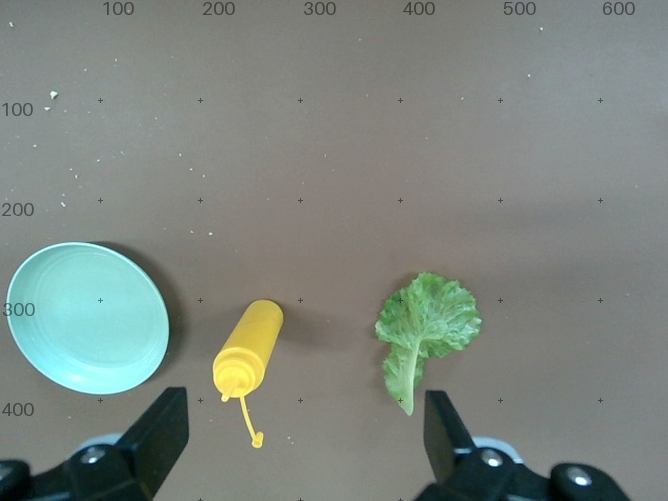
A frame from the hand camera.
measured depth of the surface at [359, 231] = 47.3 centimeters
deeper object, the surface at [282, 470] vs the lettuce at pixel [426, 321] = The surface at [282, 470]
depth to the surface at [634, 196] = 45.2 centimeters
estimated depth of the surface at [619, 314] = 48.6 centimeters
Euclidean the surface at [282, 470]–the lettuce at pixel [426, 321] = 29.7 centimeters
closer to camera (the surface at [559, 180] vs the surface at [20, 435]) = The surface at [559, 180]
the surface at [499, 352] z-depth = 50.5 centimeters
